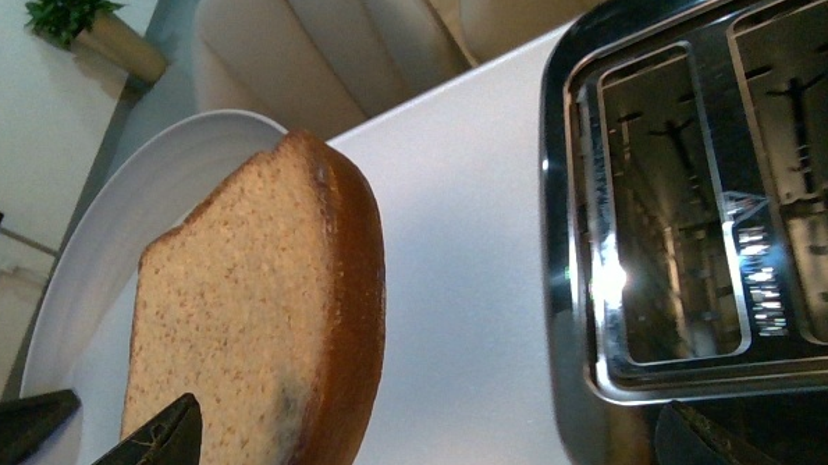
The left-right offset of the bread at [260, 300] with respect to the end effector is 4 cm to the left.
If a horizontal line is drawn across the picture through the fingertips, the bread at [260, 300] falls above it.
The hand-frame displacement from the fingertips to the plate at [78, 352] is 16 cm to the left, 9 cm down and 15 cm forward.
